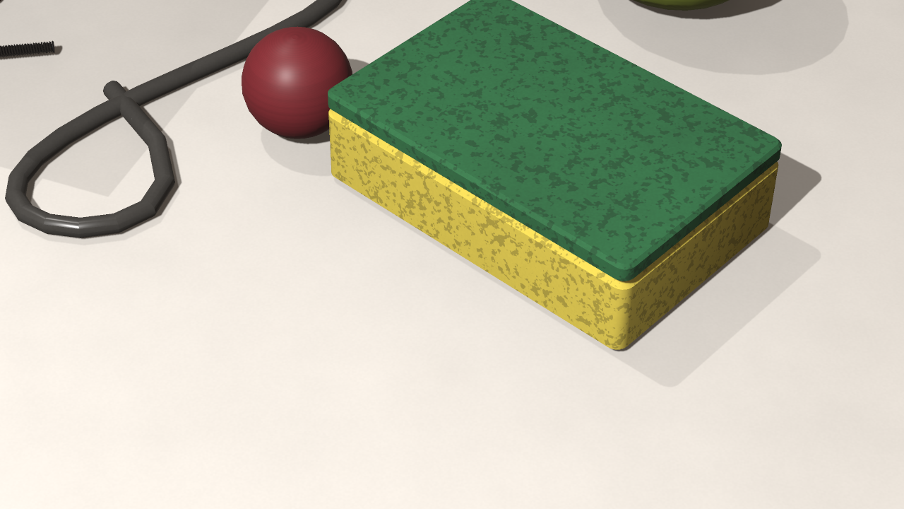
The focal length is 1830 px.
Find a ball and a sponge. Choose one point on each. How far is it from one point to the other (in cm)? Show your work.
Ball: at (293, 80), depth ≈ 52.4 cm
Sponge: at (554, 165), depth ≈ 49.0 cm
Difference in the image plane ≈ 7.7 cm
Depth difference = 52.4 − 49.0 = 3.4 cm
Straight-line distance = √(difference in the image plane² + depth difference²) = √(7.7² + 3.4²) = 8.4 cm
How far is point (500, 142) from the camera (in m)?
0.497
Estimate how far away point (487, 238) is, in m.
0.494
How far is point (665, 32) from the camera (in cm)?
58.9
